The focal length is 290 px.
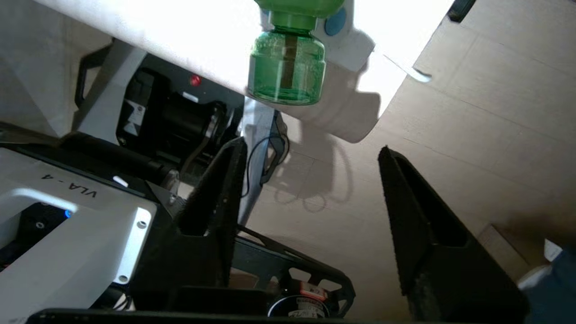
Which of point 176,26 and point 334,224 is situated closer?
point 176,26

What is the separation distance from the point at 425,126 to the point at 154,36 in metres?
1.070

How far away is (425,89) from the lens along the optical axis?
1.042m

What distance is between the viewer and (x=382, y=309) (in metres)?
1.603

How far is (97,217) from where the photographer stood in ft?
1.089

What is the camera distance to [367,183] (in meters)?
1.241

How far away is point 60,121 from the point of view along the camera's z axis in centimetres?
112.5

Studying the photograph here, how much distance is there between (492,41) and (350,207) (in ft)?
2.631

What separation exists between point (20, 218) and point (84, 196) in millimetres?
126

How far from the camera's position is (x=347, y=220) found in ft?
4.379

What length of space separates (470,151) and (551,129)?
288mm

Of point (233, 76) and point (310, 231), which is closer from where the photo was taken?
point (233, 76)

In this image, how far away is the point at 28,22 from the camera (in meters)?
0.961

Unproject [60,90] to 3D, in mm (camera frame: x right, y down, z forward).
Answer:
(-845, -265, 1065)

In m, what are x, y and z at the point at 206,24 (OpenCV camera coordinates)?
(-0.068, -0.114, 0.239)

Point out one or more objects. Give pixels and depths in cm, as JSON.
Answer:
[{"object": "bottle", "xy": [288, 67], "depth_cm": 16.9}]

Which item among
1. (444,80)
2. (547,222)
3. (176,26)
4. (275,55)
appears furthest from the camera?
(547,222)

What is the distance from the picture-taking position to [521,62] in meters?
0.973
